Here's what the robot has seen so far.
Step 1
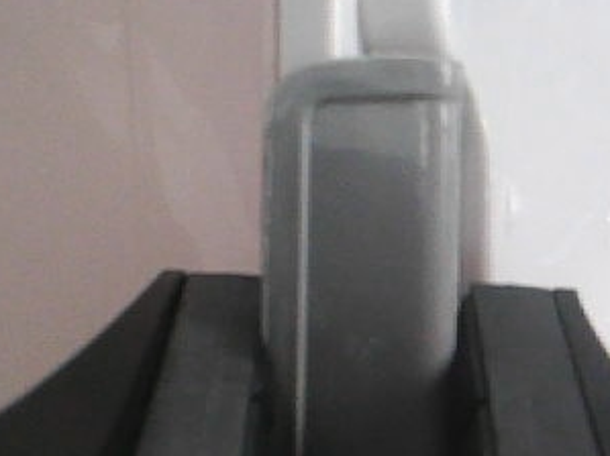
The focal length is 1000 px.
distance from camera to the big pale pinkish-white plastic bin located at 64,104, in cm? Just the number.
16.2

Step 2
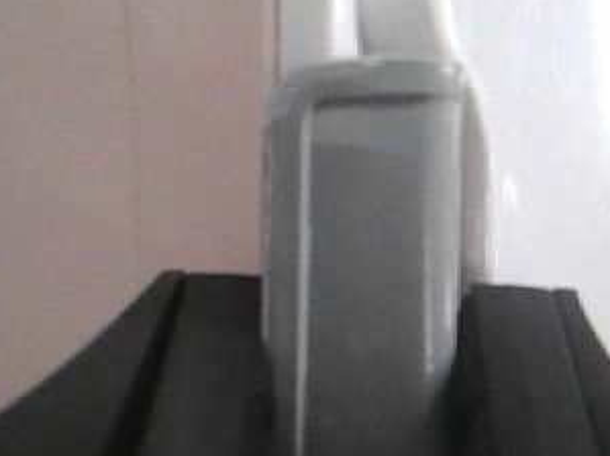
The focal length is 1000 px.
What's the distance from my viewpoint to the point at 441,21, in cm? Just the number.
10.0

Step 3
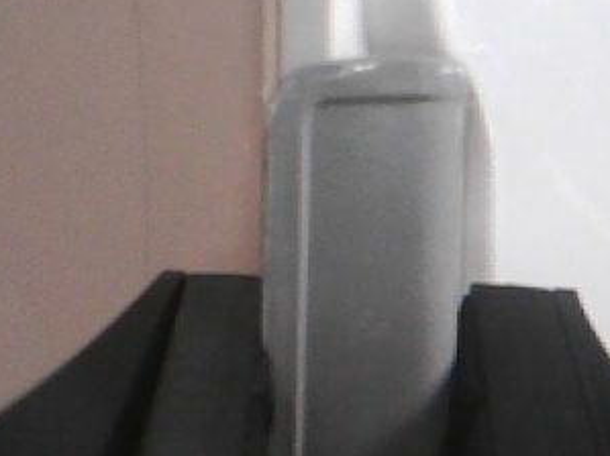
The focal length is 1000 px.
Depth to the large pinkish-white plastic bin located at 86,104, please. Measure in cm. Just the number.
15.8

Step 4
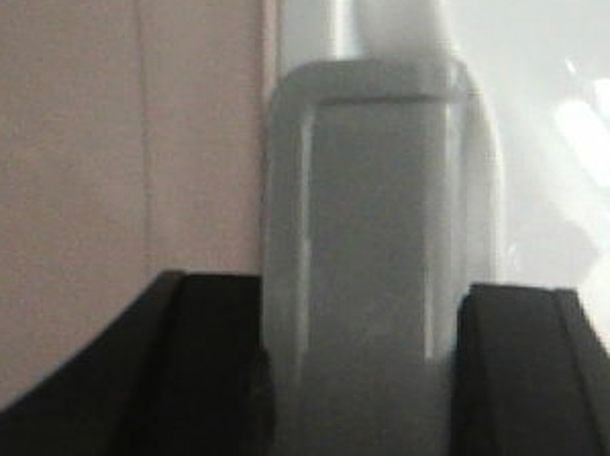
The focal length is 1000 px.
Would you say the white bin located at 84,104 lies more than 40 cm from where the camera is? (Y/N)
N

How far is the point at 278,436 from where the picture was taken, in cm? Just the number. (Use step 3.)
10.2

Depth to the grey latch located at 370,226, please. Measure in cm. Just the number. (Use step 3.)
10.6

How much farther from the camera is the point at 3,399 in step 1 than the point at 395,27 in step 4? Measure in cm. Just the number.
8.3

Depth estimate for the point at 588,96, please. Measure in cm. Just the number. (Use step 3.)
15.5

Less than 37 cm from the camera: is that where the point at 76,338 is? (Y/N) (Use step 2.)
Y

